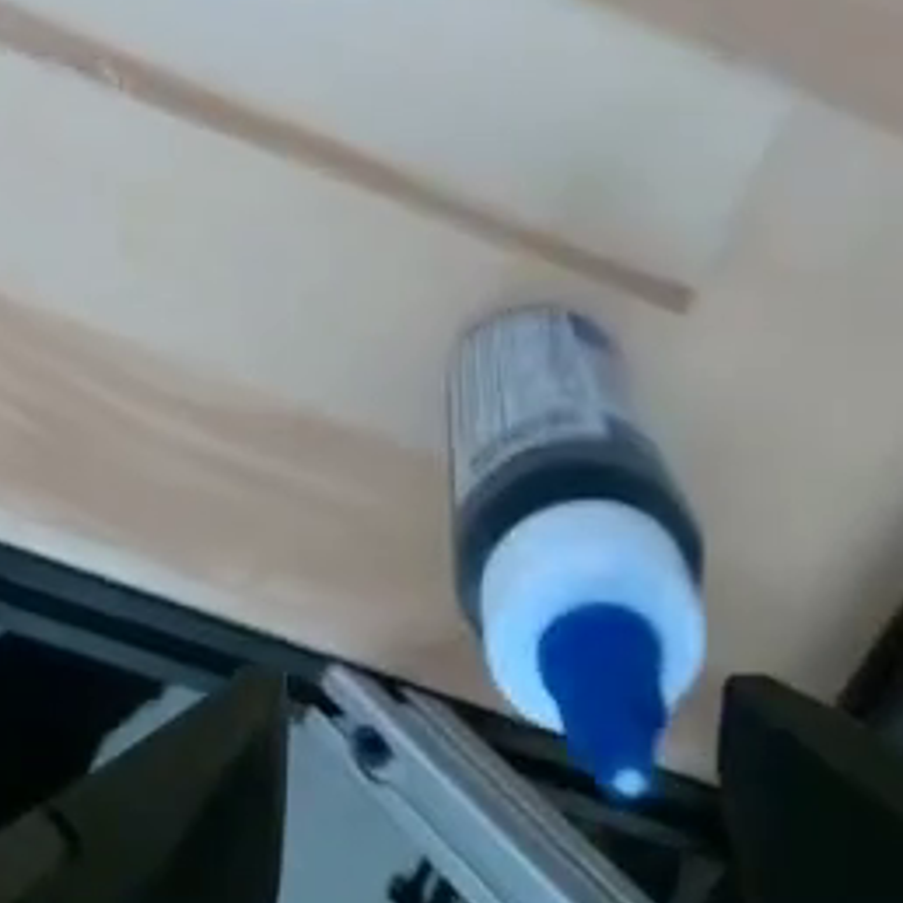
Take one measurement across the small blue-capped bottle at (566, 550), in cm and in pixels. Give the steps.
True span ≈ 3.5 cm
Opposite edges: (452, 556), (700, 543)
Span in the image = √((700 - 452)² + (556 - 543)²) = 248 px
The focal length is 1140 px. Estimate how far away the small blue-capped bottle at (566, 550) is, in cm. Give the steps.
Depth = focal length · true span / span in the image = 1140 · 3.5 / 248 = 16.1 cm
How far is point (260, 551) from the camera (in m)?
0.255
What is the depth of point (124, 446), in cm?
24.3
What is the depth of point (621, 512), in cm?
15.4
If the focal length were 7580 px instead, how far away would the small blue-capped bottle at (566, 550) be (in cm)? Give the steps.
Depth = focal length · true span / span in the image = 7580 · 3.5 / 248 = 107.0 cm
